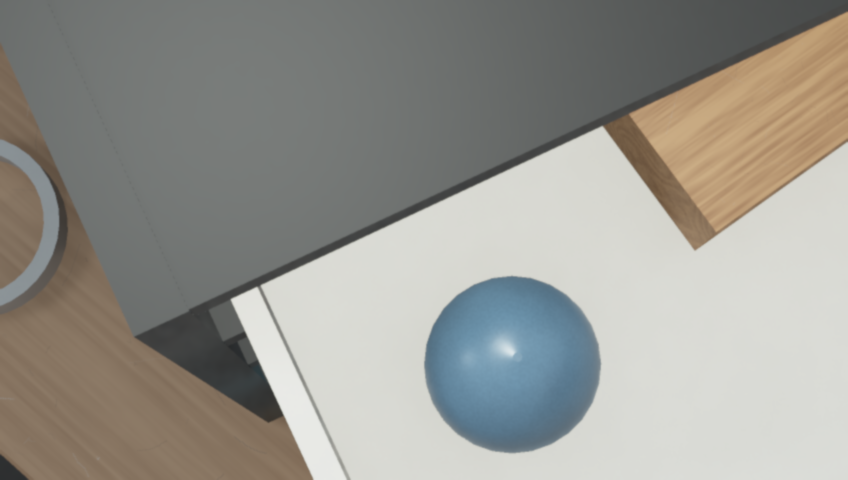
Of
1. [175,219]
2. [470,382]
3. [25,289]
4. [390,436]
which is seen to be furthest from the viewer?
[25,289]

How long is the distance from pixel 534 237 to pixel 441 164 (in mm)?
92

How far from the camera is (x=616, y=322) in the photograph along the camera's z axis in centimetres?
55.8

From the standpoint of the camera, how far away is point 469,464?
0.551 meters

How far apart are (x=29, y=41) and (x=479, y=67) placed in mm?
120

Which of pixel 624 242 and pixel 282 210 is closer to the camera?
pixel 282 210

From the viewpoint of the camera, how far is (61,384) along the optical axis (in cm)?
92.8

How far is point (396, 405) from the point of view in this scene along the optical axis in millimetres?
553

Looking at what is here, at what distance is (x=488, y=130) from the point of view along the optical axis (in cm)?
47.8

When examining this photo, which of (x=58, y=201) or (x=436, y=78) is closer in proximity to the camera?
(x=436, y=78)

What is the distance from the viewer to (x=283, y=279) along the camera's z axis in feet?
1.833

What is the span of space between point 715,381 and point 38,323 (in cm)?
47.5

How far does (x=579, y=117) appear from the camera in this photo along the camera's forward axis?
0.479 metres

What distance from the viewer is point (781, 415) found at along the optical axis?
1.818ft

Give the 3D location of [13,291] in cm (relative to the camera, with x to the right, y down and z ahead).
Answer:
(-20.7, 2.6, 91.0)

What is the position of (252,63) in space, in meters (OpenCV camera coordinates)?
(-0.046, -0.047, 0.481)

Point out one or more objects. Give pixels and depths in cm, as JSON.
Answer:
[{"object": "ball", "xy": [512, 364], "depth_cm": 50.4}]

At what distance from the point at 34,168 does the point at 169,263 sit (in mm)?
468
